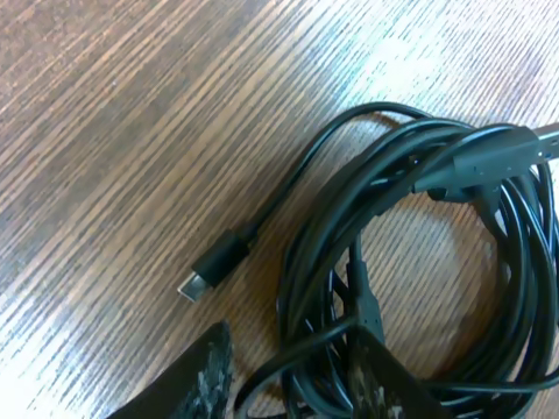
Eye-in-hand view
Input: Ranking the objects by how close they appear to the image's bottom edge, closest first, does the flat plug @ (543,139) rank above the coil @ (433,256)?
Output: no
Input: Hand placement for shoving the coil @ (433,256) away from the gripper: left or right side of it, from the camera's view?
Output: left
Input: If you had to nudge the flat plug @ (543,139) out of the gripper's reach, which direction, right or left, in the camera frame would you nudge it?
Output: right
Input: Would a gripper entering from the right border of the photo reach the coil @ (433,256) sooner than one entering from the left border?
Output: yes
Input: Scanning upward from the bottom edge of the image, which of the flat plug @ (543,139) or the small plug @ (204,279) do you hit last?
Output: the flat plug
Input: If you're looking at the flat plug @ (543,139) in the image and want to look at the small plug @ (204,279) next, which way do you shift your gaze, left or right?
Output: left
